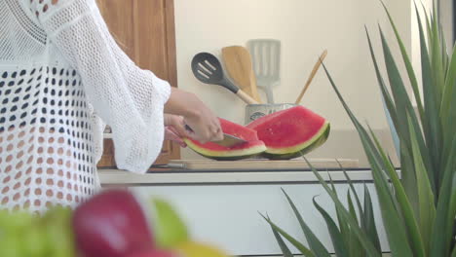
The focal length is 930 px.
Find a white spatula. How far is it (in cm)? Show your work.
Pixel: (266, 63)
Endpoints: (263, 39), (271, 102)
Size in pixels = √((271 - 263)² + (102 - 39)²) = 64 px
Actual size ≈ 19.5 cm
Depth = focal length · actual size / size in pixels = 930 · 19.5 / 64 = 283.4 cm
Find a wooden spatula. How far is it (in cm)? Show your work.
Pixel: (241, 69)
Endpoints: (229, 47), (258, 101)
Size in pixels = √((258 - 229)² + (101 - 47)²) = 61 px
Actual size ≈ 18.6 cm
Depth = focal length · actual size / size in pixels = 930 · 18.6 / 61 = 283.6 cm
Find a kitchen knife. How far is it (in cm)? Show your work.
Pixel: (225, 140)
Endpoints: (185, 128), (246, 142)
Size in pixels = √((246 - 185)² + (142 - 128)²) = 63 px
Actual size ≈ 15.2 cm
Depth = focal length · actual size / size in pixels = 930 · 15.2 / 63 = 224.4 cm
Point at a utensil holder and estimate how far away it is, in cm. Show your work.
Pixel: (264, 110)
Endpoints: (245, 116), (295, 104)
Size in pixels = √((295 - 245)² + (116 - 104)²) = 51 px
Actual size ≈ 14.5 cm
Depth = focal length · actual size / size in pixels = 930 · 14.5 / 51 = 264.4 cm
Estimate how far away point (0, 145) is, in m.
1.60
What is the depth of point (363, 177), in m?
2.20
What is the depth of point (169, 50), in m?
2.73
